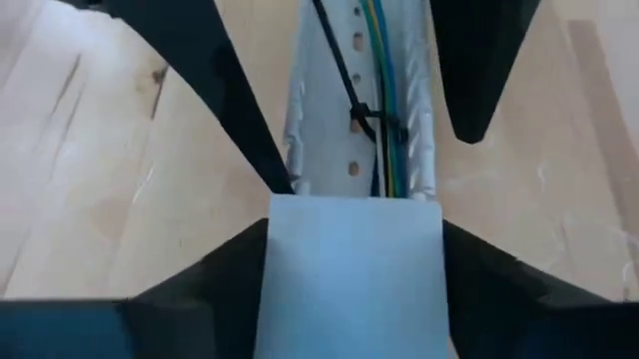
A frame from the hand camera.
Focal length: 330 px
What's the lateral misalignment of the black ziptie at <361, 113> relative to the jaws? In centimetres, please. right 1.0 cm
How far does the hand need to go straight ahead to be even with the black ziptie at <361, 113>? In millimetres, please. 64 mm
